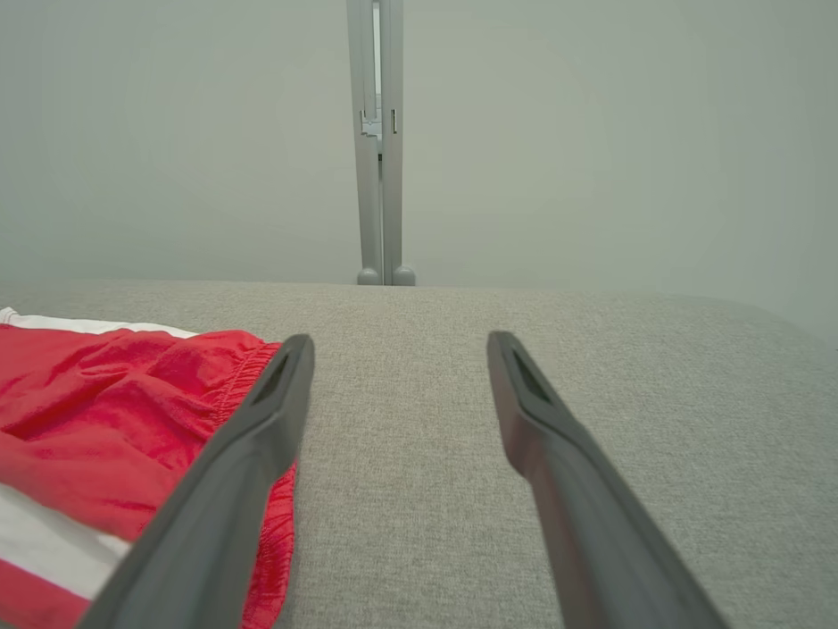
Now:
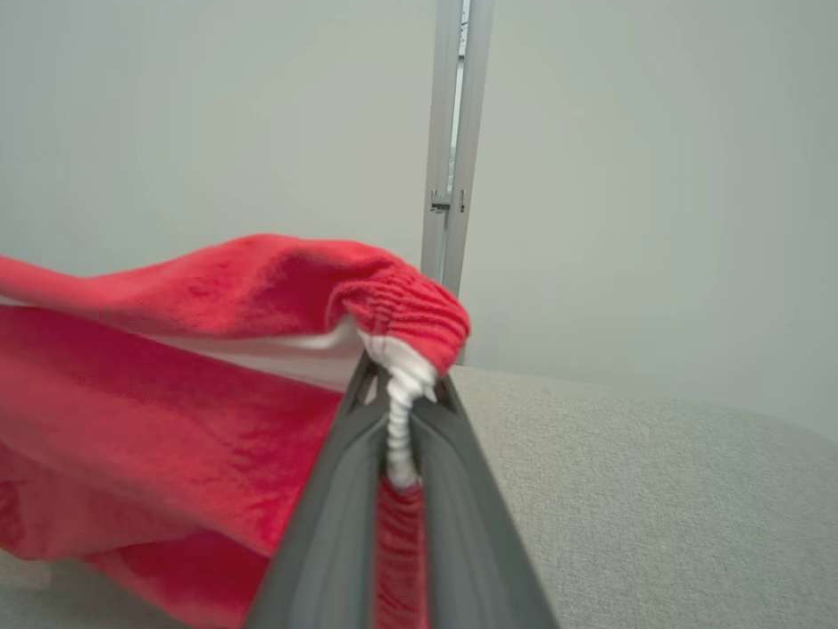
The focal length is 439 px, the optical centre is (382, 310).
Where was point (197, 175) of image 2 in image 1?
[97, 119]
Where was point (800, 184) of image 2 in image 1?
[728, 74]
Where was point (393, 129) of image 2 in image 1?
[309, 45]
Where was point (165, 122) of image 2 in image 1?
[51, 61]
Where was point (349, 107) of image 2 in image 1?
[258, 24]
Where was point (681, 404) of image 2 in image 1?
[630, 293]
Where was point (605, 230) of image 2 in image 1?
[543, 140]
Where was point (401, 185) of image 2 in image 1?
[326, 109]
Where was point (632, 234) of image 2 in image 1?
[569, 142]
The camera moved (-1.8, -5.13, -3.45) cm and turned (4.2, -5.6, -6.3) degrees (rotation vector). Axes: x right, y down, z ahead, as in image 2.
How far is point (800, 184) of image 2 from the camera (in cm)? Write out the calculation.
Match in image 1: (728, 74)
Lens distortion: too large to triangulate
Depth by eye ≈ 58.8 cm
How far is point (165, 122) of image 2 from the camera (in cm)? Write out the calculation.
Match in image 1: (51, 61)
Lens distortion: too large to triangulate
Depth by eye ≈ 72.4 cm
